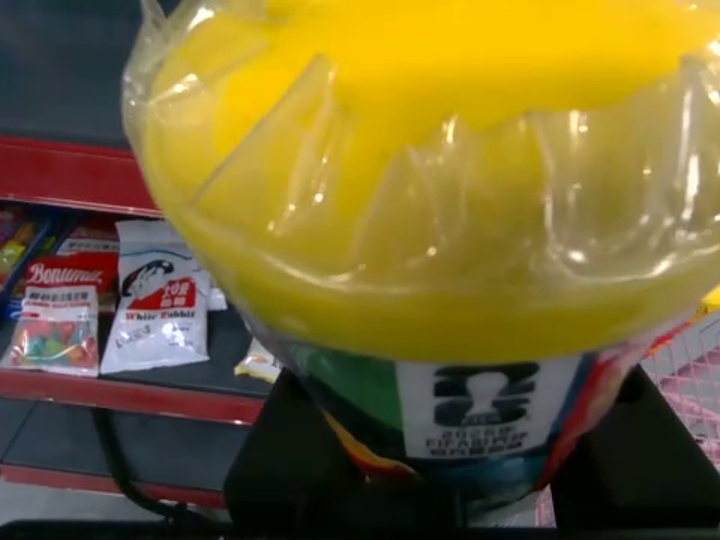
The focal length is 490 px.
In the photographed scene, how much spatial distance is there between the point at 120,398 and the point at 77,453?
1.468ft

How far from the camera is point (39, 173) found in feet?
1.044

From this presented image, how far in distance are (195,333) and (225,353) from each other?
46mm

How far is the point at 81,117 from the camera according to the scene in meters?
0.317

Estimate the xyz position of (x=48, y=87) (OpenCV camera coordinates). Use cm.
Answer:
(-19.9, -11.7, 33.7)

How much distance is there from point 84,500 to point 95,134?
3.144 ft

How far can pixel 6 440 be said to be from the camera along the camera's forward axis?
40.51 inches

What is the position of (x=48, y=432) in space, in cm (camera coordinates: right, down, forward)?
(-61.0, 32.2, 103.1)

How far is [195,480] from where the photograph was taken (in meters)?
0.985

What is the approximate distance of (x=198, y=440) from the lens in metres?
1.019

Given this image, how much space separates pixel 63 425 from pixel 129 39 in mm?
918

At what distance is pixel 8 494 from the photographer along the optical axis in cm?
102.5

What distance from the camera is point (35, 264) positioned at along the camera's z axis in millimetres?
721

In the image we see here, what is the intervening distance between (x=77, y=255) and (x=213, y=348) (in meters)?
0.241

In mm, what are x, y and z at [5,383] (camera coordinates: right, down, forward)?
(-459, 148, 686)

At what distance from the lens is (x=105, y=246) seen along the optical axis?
74.0 centimetres

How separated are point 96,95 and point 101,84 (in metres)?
0.012

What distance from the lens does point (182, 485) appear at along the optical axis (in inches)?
38.68
